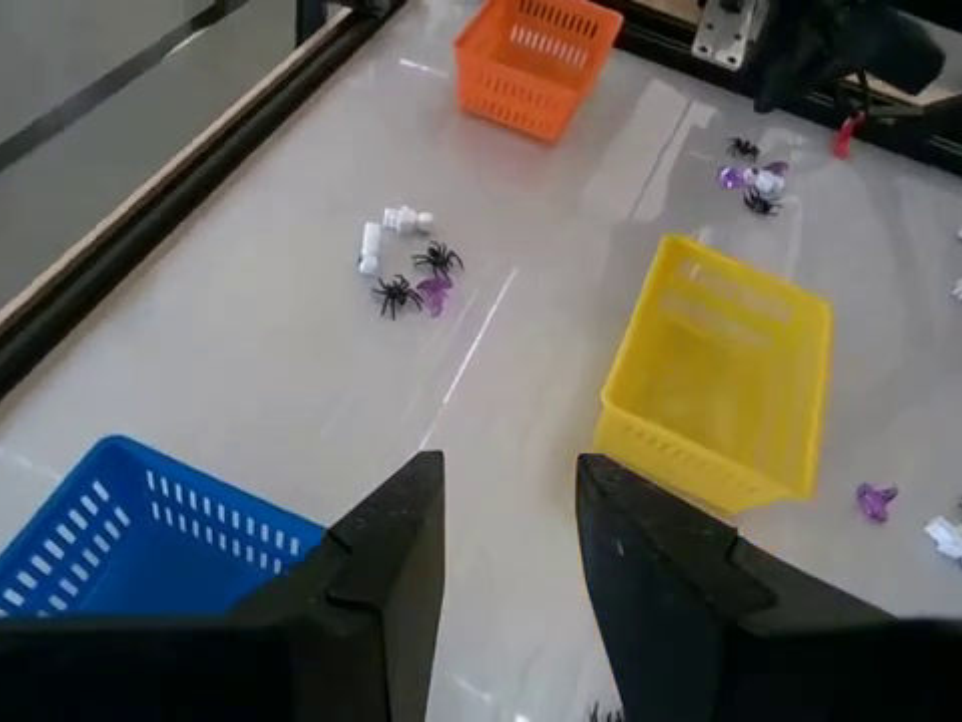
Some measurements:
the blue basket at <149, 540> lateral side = left
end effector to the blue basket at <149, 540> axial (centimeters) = 16
